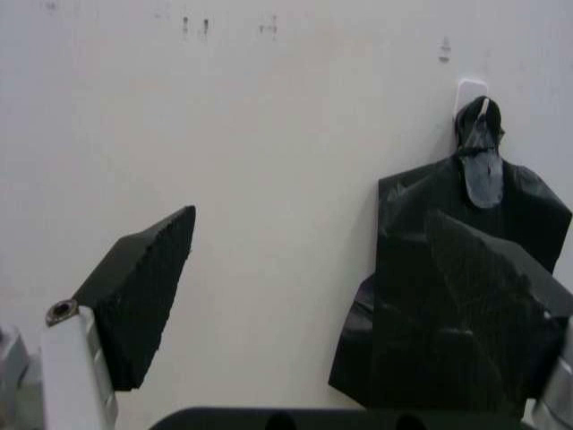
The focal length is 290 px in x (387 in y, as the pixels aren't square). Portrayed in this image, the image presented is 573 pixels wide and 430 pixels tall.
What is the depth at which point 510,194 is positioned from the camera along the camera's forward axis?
440 millimetres

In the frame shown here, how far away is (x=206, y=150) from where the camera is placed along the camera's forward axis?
17.31 inches

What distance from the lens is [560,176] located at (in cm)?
47.7

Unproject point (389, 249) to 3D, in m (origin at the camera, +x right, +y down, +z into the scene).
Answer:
(0.154, 0.036, 0.427)

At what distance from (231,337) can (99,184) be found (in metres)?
0.266

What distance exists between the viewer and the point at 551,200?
43.6 centimetres

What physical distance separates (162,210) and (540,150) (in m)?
0.610

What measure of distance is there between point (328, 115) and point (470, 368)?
37.5 centimetres

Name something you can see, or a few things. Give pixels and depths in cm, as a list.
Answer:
- bag (403, 206): 43.4 cm

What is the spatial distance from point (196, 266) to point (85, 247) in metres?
0.169

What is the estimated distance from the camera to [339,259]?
1.533 ft

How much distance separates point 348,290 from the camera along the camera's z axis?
0.472m

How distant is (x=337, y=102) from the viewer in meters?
0.447

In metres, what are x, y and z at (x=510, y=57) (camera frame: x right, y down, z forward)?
(0.359, -0.189, 0.458)

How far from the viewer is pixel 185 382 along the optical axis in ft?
1.531
